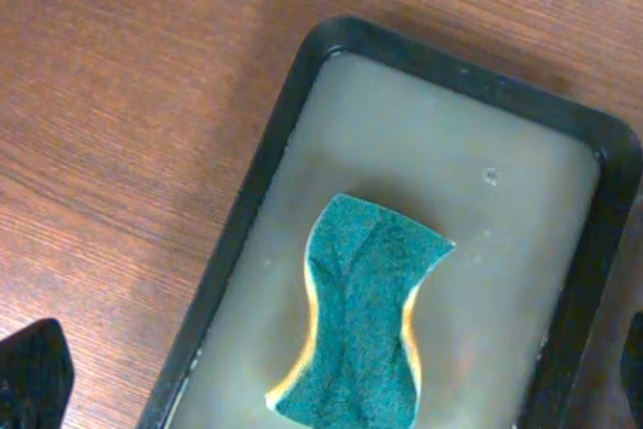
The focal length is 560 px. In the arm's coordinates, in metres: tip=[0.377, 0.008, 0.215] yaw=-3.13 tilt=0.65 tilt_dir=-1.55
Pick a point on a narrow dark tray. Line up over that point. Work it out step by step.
Narrow dark tray: at (343, 35)
Going straight down, the gripper lands at: (350, 288)
Error right in the image ~ -0.005 m
Error up in the image ~ 0.139 m
Image right, in the arm's axes = (cos(yaw), sin(yaw)) = (cos(-3.13), sin(-3.13)) = (-1.000, -0.012)
Image up, in the arm's axes = (-sin(yaw), cos(yaw)) = (0.012, -1.000)
Move = error right * image right + error up * image up = -0.005 * (-1.000, -0.012) + 0.139 * (0.012, -1.000) = (0.007, -0.139) m
New position = tip + move = (0.377, 0.008) + (0.007, -0.139) = (0.384, -0.131) m
Length of the move = sqrt(0.007**2 + (-0.139)**2) = 0.139 m
Lined up before the move (within 0.02 m)? 0.139 >= 0.02, so no
